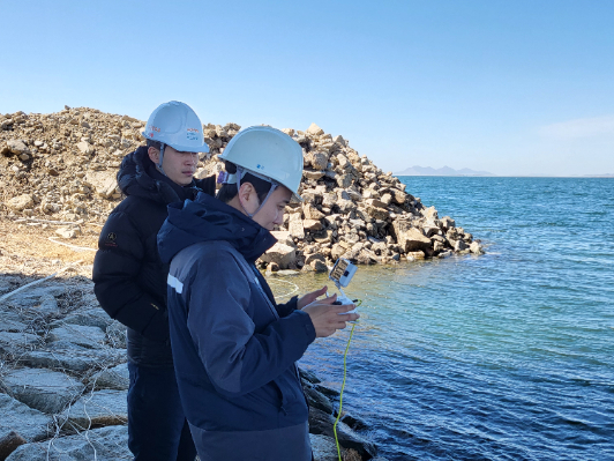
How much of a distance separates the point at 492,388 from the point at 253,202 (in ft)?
19.7

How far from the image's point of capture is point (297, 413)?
1682 millimetres

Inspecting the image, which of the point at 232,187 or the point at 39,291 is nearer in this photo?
the point at 232,187

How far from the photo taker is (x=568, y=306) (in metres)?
11.7

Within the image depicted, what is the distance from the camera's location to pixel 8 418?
140 inches

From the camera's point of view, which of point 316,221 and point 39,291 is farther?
point 316,221

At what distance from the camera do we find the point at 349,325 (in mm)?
8787

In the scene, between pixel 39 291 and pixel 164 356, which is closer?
pixel 164 356

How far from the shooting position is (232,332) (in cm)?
145

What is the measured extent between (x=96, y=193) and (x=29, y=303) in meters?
9.63

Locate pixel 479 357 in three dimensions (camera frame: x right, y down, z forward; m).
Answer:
(2.46, 1.82, 8.04)

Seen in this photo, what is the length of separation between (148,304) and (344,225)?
13.7m

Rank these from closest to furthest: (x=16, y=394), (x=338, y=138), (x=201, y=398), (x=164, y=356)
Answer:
(x=201, y=398) → (x=164, y=356) → (x=16, y=394) → (x=338, y=138)

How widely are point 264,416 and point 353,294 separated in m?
9.61

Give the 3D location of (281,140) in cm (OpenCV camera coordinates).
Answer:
(-8, -29, 175)

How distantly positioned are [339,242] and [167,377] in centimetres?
1292

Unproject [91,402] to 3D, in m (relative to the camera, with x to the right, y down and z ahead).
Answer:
(-1.58, 1.26, 3.96)

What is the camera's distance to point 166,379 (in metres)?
2.30

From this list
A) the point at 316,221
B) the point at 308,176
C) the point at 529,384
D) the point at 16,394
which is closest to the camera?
the point at 16,394

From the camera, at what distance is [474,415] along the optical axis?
604 centimetres

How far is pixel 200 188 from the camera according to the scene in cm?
271

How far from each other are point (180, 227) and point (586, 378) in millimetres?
7320

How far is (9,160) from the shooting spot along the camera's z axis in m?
16.2
